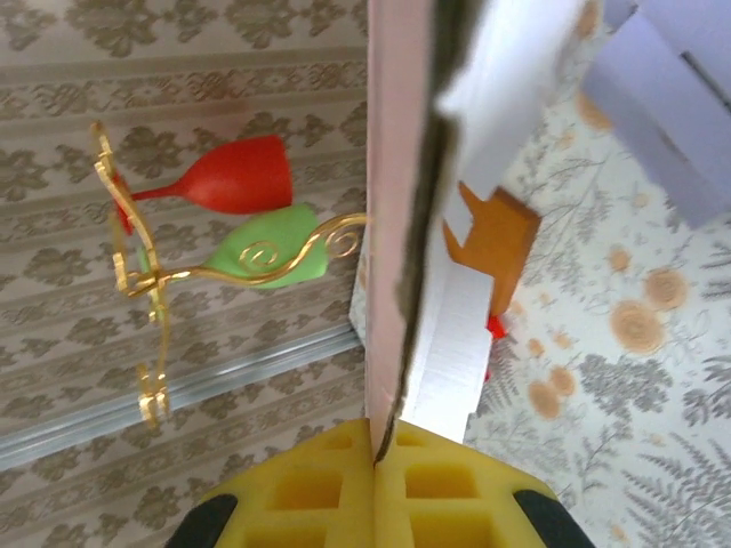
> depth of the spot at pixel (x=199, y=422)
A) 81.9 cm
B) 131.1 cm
A
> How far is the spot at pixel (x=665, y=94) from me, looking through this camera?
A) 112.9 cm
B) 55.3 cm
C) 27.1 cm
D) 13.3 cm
C
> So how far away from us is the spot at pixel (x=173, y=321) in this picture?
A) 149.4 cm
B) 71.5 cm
B
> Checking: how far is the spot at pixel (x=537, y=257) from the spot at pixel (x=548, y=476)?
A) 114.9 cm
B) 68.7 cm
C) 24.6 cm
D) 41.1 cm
C
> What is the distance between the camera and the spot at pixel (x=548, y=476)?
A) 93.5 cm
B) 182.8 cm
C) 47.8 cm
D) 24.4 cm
C
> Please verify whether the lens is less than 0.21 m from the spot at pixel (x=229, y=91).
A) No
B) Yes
A
